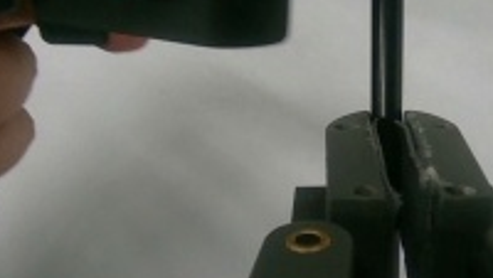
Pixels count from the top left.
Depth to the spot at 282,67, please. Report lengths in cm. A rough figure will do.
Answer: 25 cm
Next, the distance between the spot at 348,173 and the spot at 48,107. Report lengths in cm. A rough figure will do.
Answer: 33 cm
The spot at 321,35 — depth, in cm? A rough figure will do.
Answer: 24 cm
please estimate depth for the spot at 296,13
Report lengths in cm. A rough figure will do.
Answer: 26 cm
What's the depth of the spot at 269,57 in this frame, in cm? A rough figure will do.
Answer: 26 cm
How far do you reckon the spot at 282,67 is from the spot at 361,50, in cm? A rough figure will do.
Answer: 4 cm
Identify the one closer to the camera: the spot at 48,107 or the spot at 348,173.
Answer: The spot at 348,173
